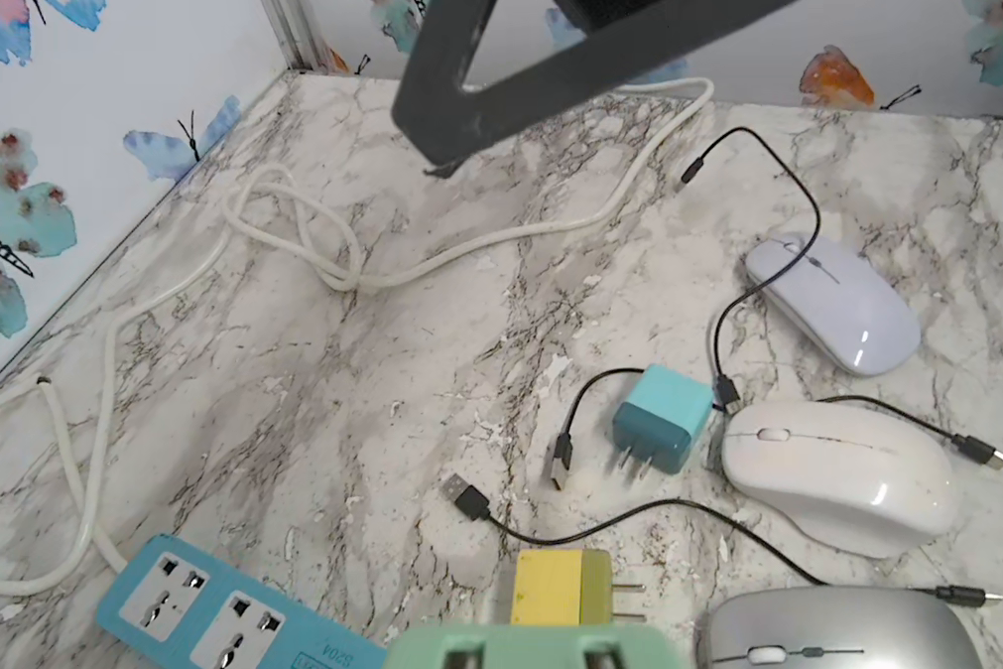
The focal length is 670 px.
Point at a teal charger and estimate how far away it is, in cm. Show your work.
Location: (661, 418)
Edges: (642, 460), (681, 374)
Size in the image = sqrt((681 - 642)**2 + (460 - 374)**2) = 94 px
Real size ~ 5.0 cm
Depth = focal length * real size / size in the image = 670 * 5.0 / 94 = 35.6 cm
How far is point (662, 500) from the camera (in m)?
0.348
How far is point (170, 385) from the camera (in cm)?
45.5
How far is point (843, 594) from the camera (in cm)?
29.8
